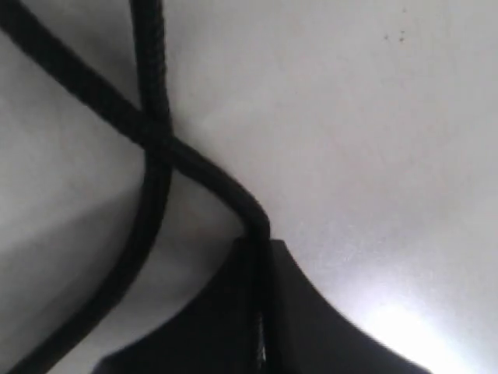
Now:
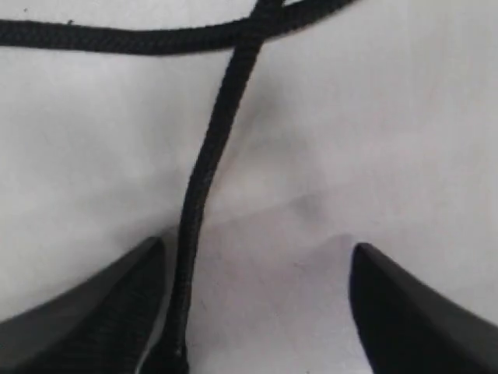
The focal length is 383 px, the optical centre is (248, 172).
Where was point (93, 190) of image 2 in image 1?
out of view
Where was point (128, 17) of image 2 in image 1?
out of view
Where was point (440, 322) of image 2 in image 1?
on the gripper
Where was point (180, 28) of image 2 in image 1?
out of view
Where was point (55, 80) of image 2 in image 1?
out of view
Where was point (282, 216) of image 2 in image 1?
out of view
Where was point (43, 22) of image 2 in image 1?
out of view
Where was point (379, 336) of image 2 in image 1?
on the gripper
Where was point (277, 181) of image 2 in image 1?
out of view
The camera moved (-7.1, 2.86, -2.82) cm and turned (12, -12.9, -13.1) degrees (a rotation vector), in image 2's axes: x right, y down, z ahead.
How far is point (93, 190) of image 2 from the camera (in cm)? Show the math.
In image 1: out of view, so can't triangulate
Depth ~ 11.6 cm
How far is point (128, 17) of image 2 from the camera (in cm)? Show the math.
In image 1: out of view, so can't triangulate
Depth ~ 10.4 cm
